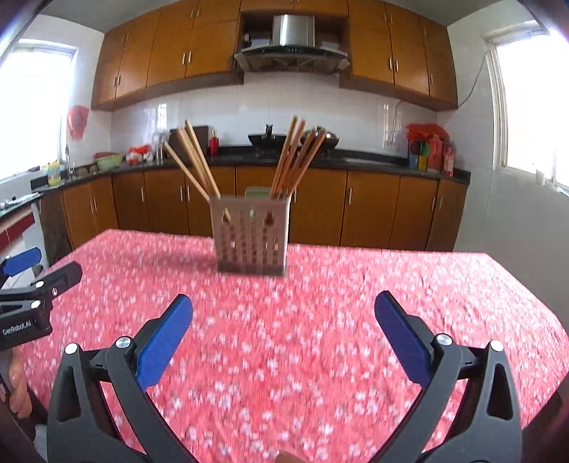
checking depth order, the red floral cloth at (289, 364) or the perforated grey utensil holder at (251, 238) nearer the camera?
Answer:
red floral cloth
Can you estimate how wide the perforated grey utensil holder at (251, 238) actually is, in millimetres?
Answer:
126
